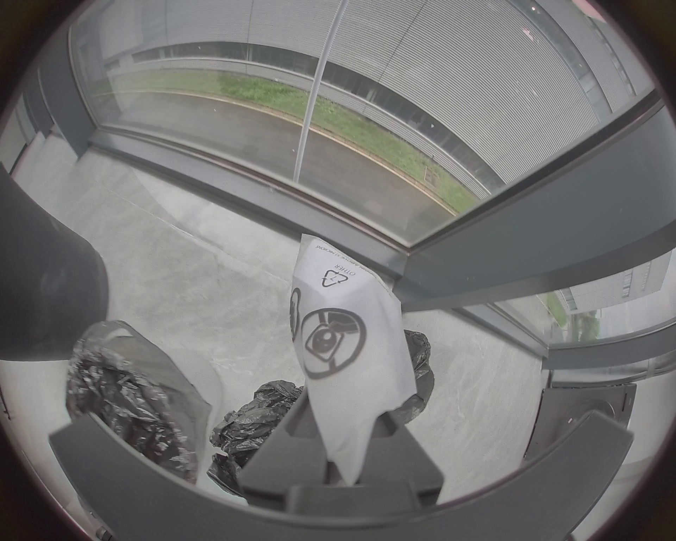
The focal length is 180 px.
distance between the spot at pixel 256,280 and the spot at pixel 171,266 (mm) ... 222
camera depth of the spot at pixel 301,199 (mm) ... 444
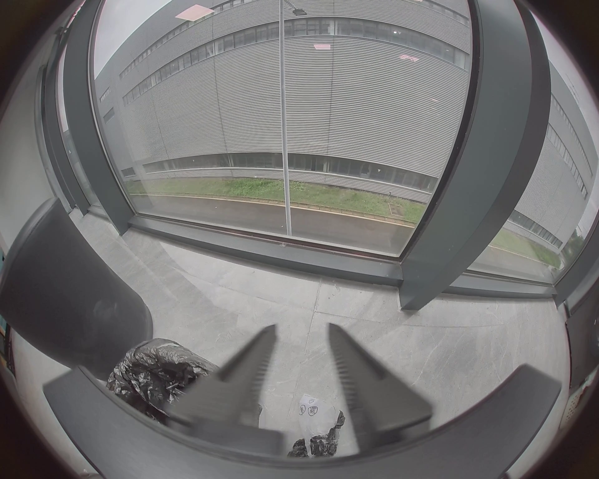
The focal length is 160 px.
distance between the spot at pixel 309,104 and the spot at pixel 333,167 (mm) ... 158
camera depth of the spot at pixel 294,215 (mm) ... 508
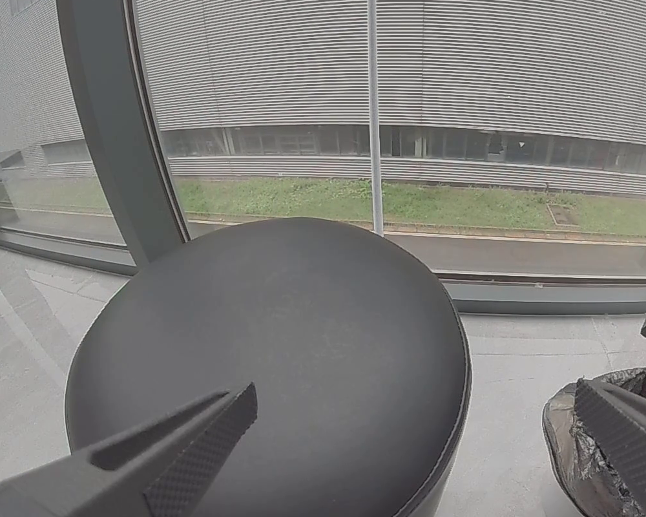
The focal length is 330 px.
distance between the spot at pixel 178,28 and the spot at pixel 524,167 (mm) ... 821
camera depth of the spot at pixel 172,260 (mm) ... 318
